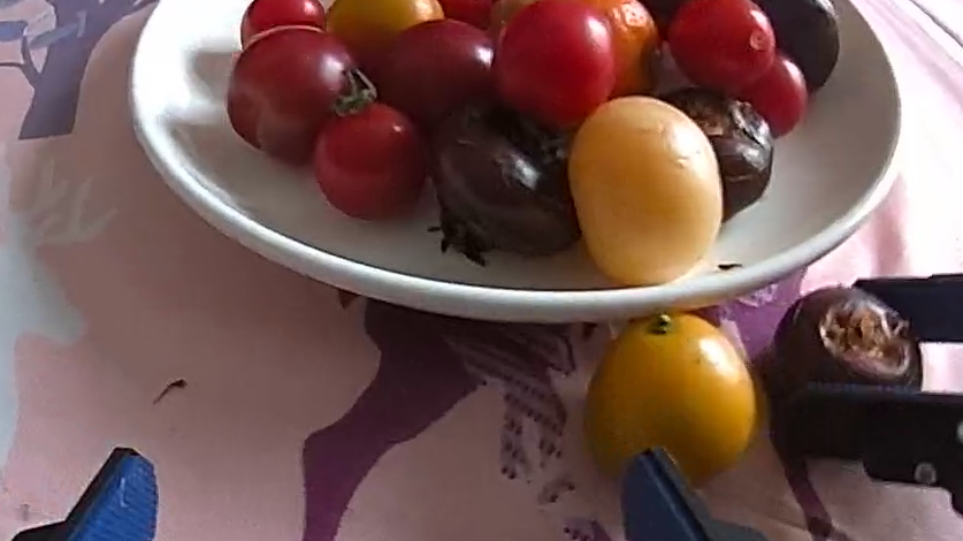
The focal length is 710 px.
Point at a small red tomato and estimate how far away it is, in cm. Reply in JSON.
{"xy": [369, 153], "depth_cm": 17.6}
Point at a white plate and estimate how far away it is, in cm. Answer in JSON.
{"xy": [835, 164], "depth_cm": 18.1}
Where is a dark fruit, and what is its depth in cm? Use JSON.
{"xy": [803, 18], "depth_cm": 18.5}
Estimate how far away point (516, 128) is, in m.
0.163
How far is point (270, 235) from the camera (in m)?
0.154
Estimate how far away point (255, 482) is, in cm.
15.4
